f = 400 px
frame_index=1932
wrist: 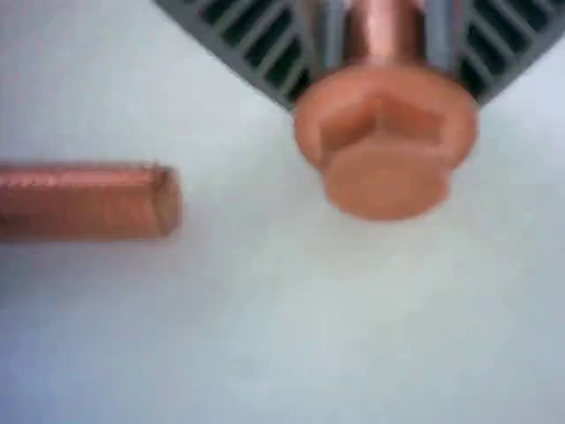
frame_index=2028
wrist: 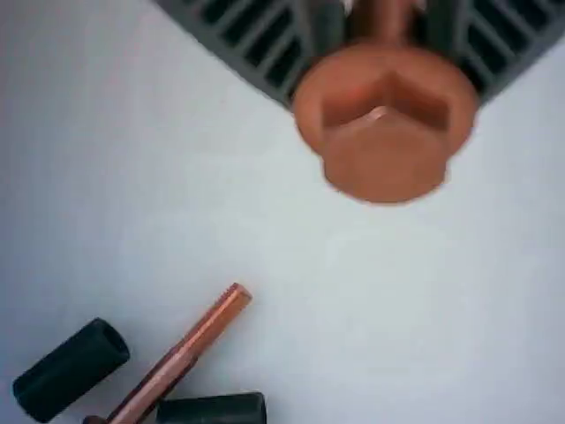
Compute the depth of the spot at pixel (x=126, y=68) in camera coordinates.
Approximately 286 millimetres
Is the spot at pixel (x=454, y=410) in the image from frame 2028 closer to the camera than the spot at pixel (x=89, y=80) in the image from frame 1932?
No
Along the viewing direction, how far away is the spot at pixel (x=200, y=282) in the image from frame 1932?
Approximately 140 millimetres
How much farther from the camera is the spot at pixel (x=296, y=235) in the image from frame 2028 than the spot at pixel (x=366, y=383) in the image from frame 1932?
132 millimetres
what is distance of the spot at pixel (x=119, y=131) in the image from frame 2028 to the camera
Approximately 288 millimetres
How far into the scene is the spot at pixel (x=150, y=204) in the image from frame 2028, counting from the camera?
Approximately 290 millimetres
